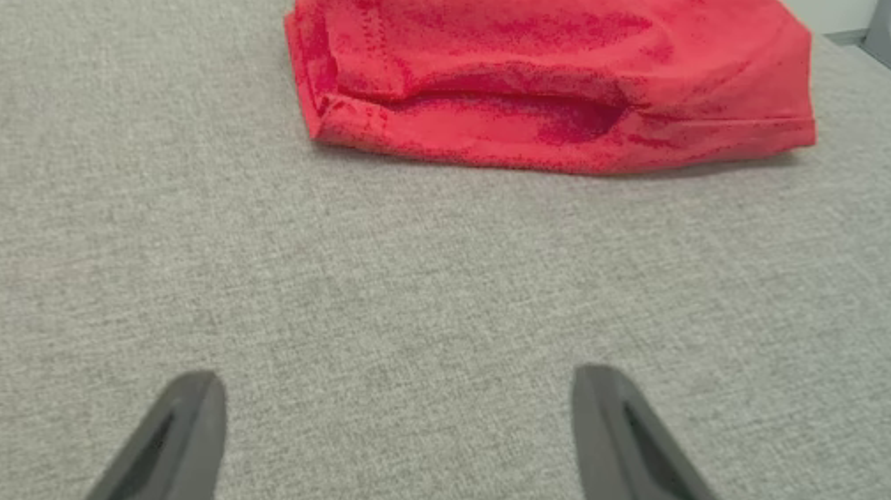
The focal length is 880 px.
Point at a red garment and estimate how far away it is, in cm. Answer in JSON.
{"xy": [534, 25], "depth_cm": 27.1}
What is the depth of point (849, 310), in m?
0.230
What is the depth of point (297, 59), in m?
0.297
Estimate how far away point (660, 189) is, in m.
0.263
